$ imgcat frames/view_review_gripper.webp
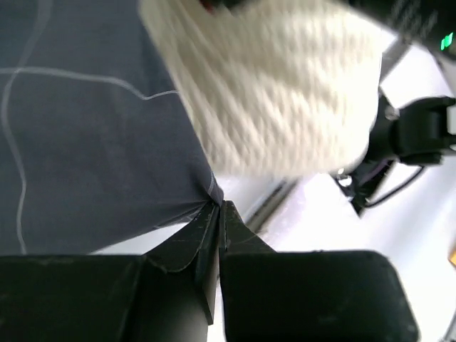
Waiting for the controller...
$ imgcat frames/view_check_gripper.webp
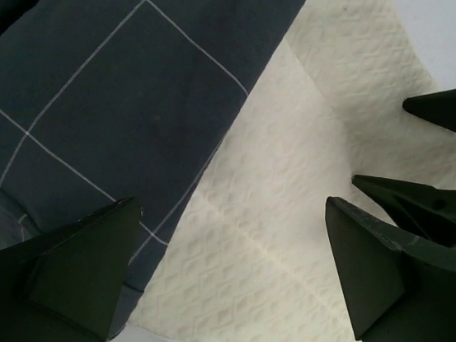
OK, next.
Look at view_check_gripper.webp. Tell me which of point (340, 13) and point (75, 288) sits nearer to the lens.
Of point (340, 13) and point (75, 288), the camera is closer to point (75, 288).
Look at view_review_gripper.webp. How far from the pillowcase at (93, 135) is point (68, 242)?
The actual distance between point (68, 242) and the pillowcase at (93, 135) is close to 84 mm.
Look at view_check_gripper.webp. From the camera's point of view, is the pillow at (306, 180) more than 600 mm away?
No
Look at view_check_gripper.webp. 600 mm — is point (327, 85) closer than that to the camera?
Yes
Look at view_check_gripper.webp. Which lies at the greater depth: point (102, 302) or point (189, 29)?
Between point (102, 302) and point (189, 29), the more distant from the lens is point (189, 29).
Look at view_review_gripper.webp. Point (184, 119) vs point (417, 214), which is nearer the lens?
Depth-wise, of point (184, 119) and point (417, 214), the nearer is point (184, 119).
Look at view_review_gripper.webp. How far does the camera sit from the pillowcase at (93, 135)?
The distance between the lens and the pillowcase at (93, 135) is 216 mm.
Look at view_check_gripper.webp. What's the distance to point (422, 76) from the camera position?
Judging by eye, point (422, 76) is 267 mm from the camera.
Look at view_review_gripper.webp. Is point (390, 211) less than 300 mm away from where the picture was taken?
No
